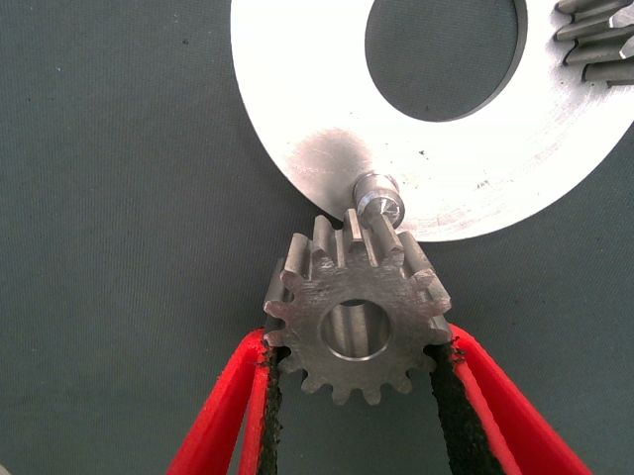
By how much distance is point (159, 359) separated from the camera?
180 millimetres

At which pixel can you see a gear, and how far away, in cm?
(357,320), 9.4 cm

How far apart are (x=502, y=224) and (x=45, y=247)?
188 millimetres

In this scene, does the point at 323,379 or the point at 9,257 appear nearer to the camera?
the point at 323,379

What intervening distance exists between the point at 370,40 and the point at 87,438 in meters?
0.23

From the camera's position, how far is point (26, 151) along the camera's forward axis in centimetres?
14.9

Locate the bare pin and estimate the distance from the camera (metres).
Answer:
(379, 196), 0.115 metres

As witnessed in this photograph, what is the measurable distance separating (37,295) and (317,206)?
0.445ft

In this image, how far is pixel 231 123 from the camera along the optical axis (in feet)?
0.46

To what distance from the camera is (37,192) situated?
0.508ft

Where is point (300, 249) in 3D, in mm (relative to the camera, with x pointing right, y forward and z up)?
(-4, 87, -1)

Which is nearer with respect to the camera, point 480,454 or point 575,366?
point 480,454

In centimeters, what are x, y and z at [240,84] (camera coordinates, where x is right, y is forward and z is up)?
(-2.7, 12.7, 5.4)

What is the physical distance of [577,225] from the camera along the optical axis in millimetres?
146

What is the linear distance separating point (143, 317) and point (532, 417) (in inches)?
6.26

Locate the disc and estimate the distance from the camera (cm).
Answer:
(297, 109), 12.9 cm

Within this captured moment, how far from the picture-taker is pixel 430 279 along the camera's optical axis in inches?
3.03

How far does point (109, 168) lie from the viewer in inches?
5.86

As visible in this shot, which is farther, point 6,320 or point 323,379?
point 6,320

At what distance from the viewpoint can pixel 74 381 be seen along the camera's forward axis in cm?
18.8
